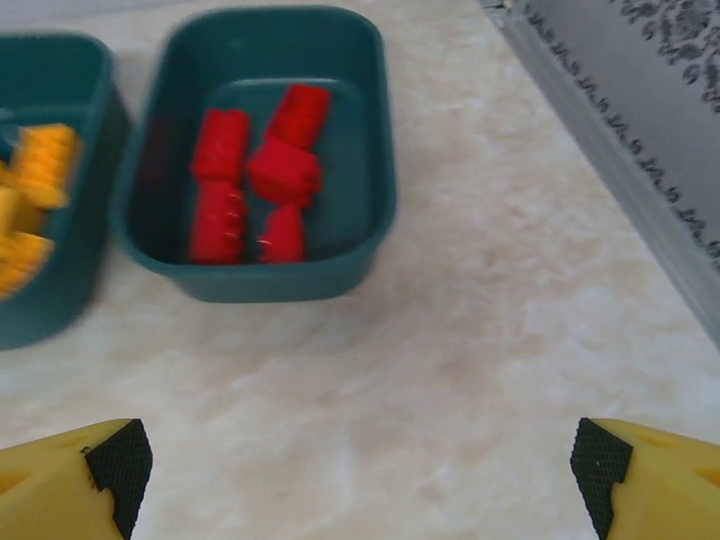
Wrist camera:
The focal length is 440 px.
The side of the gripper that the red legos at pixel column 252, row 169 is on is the left.
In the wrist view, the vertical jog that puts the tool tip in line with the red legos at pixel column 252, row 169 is 0.2 inches up.
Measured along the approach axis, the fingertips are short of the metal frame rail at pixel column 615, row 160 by 13.2 inches.
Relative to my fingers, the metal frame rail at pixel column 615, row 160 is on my right.
